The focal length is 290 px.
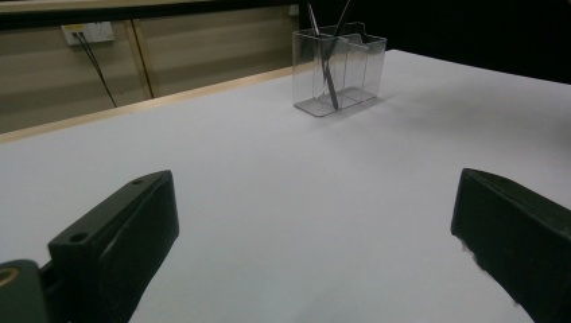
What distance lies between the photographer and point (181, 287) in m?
0.187

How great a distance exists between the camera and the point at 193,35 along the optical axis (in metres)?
1.433

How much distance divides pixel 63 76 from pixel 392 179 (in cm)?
140.7

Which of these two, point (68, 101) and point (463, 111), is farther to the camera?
point (68, 101)

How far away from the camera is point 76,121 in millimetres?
440

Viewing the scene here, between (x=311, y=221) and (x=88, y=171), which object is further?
(x=88, y=171)

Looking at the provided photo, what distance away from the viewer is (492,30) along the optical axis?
77.3 cm

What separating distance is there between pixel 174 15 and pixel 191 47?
1.510ft

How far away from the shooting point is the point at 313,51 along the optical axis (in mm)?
359

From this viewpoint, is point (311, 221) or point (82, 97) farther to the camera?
point (82, 97)

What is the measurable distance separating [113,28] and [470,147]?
1408 millimetres

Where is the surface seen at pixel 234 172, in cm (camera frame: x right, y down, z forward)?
(-5.1, 1.1, 29.1)

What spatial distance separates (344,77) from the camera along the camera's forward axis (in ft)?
1.256

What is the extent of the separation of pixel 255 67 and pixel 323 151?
59.71 inches

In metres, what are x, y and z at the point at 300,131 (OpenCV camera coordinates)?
(0.018, -0.038, 0.361)

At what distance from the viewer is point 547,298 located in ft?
0.204

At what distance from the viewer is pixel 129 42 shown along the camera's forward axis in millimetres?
1286
